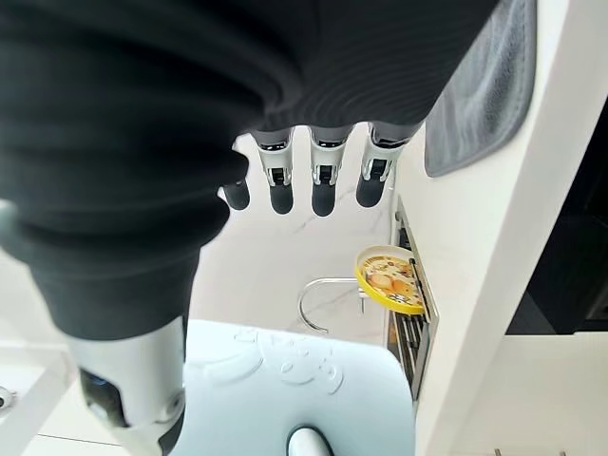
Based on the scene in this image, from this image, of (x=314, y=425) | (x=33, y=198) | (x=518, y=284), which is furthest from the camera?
(x=518, y=284)

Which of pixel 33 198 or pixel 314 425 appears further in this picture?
pixel 314 425

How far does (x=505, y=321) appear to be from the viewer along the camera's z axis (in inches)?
14.53

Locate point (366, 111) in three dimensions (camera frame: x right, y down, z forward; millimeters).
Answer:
(22, -38, 86)

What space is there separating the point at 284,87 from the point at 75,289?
62 mm

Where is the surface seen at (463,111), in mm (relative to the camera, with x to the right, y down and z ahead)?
(227, -174, 394)

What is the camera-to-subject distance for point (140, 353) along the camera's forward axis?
0.070 meters

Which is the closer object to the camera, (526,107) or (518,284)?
(526,107)

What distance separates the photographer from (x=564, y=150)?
235mm

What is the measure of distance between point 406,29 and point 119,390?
0.329 feet

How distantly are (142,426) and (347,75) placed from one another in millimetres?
99

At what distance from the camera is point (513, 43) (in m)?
0.268

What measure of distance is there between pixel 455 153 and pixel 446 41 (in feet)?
1.361

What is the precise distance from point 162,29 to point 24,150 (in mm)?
30

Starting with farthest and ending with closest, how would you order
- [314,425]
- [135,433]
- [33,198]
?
[314,425]
[135,433]
[33,198]

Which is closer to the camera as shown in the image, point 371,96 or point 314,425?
point 371,96

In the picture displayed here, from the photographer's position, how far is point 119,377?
0.069m

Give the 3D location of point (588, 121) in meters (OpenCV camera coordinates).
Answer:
(0.219, -0.091, 0.217)

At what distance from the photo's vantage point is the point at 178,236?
6.3 centimetres

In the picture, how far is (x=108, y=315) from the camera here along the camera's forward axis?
65 mm

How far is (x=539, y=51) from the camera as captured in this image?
0.230 metres

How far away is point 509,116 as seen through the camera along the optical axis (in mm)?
271

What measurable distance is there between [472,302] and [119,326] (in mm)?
396
